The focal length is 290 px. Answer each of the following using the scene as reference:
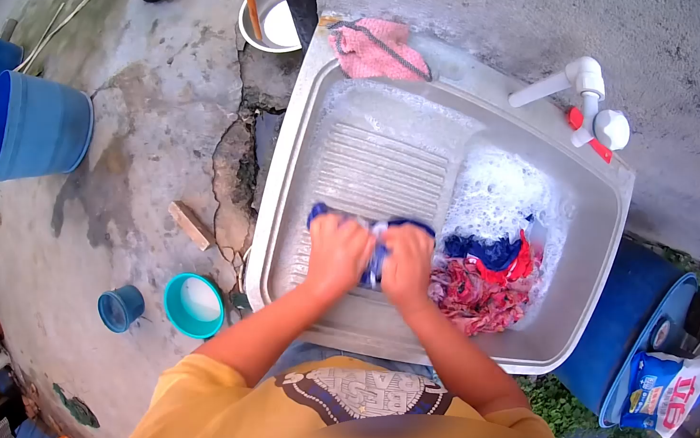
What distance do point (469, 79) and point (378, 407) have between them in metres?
0.49

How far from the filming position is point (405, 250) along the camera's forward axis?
1.434 feet

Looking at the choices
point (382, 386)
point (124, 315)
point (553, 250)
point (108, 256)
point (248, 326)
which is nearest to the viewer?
point (382, 386)

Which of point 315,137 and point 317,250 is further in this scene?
point 315,137

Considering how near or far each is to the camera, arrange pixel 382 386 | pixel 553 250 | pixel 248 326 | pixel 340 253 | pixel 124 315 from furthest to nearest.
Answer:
pixel 124 315 > pixel 553 250 > pixel 340 253 > pixel 248 326 > pixel 382 386

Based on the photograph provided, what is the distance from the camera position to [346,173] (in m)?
0.51

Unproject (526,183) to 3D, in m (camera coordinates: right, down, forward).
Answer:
(0.437, -0.093, 0.631)

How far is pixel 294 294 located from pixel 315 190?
18.2 centimetres

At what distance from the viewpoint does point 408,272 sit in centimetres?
43.5

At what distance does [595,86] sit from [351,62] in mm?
348

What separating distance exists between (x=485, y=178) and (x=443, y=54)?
31.7 centimetres

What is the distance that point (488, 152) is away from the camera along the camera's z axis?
2.030 feet

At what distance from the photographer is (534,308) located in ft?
2.21

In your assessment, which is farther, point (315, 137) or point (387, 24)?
point (315, 137)

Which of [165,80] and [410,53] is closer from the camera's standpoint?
[410,53]

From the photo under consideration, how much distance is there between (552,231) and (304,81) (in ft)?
2.29

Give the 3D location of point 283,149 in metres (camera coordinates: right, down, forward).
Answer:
(-0.102, -0.108, 0.435)

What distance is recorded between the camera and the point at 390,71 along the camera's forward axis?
0.41m

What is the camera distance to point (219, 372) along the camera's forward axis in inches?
11.79

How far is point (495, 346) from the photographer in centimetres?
66.1

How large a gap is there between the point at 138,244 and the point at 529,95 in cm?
173.6

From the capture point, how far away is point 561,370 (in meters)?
0.63

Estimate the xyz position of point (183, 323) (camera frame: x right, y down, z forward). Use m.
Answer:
(-0.816, 0.501, 1.205)
